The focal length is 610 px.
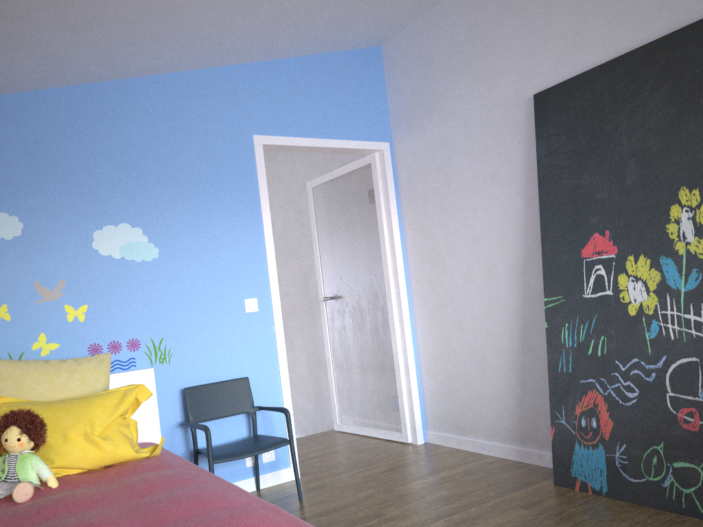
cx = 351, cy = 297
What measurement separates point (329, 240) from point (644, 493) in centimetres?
295

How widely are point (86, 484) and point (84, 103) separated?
202 cm

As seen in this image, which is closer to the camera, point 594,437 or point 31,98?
point 594,437

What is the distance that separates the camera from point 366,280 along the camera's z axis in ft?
14.8

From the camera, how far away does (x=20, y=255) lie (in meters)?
3.03

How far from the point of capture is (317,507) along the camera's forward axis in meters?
3.14

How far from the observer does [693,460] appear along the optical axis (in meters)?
2.48

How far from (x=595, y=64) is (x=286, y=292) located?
3.69m

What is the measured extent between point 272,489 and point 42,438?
5.16 feet

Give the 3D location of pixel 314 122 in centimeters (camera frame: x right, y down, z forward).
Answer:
(-24, -114, 398)

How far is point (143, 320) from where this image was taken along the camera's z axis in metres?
3.32

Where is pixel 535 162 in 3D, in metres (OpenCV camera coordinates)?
(0.99, -0.72, 3.27)

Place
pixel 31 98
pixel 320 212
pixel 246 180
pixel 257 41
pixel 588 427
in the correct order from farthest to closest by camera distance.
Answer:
pixel 320 212 > pixel 246 180 > pixel 257 41 > pixel 31 98 > pixel 588 427

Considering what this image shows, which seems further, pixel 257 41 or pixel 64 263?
pixel 257 41

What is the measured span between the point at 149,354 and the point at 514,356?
2.06 meters

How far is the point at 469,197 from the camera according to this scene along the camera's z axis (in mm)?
3710

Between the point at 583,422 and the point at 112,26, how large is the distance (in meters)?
2.82

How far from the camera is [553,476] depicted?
3.07 metres

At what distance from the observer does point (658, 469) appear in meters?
2.60

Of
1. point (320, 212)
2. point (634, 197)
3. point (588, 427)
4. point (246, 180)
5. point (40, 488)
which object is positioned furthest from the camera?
point (320, 212)

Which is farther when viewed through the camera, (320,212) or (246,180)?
(320,212)

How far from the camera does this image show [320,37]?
3718mm

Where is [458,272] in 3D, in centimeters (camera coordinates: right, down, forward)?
(68, -15, 386)
